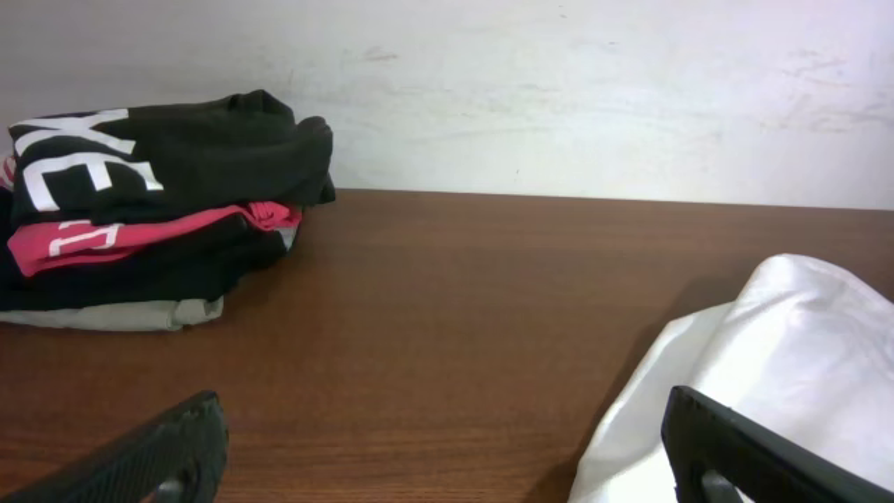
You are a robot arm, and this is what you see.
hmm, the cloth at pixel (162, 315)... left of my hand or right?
left

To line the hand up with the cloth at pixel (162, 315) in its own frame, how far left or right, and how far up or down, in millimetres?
left: 219 / down: 122

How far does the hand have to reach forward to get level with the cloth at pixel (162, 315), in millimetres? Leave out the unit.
216

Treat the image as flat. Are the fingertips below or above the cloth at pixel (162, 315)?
below

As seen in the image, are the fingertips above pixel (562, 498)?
yes

